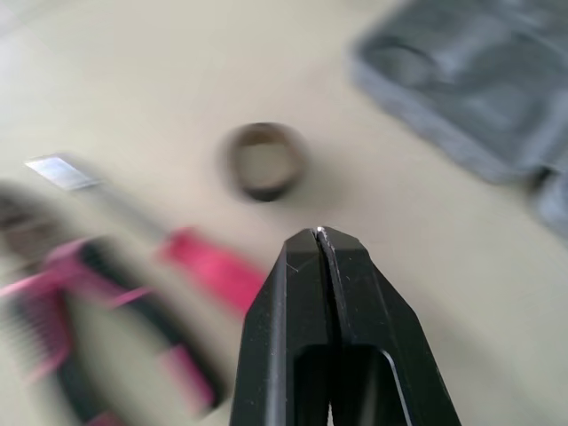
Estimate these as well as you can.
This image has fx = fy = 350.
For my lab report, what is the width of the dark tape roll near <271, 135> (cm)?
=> 4.2 cm wide.
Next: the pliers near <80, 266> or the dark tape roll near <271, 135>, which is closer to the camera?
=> The pliers is closer to the camera.
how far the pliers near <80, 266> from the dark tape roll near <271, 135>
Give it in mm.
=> Roughly 116 mm.
